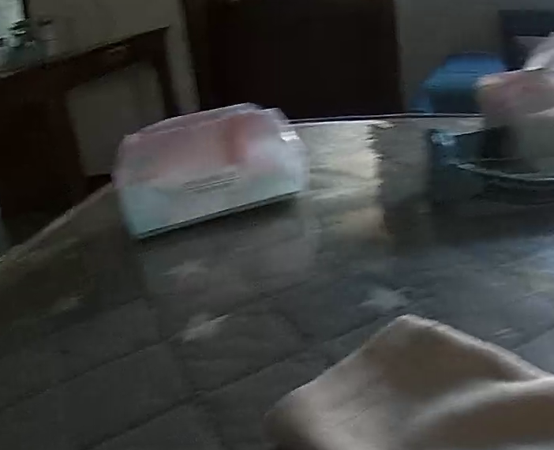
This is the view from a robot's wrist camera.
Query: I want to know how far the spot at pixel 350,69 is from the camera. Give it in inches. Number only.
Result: 93.1
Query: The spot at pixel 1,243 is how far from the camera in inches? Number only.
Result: 102.3
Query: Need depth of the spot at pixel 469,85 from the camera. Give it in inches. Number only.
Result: 52.9
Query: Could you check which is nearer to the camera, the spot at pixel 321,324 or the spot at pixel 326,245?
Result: spot at pixel 321,324
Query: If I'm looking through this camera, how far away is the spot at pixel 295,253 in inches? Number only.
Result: 13.2
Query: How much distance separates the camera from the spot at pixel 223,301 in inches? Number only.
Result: 11.8
